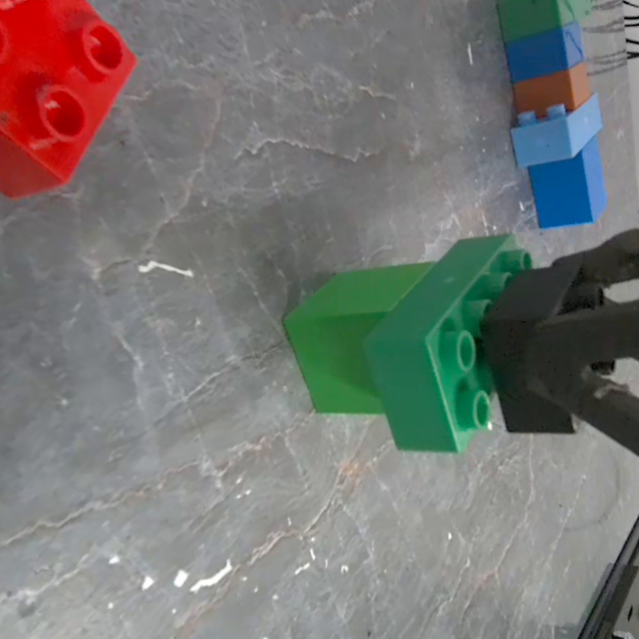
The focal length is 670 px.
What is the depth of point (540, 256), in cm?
38.7
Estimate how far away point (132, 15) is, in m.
0.157
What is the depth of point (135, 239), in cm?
15.5
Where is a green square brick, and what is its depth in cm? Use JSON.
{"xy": [422, 346], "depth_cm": 16.0}
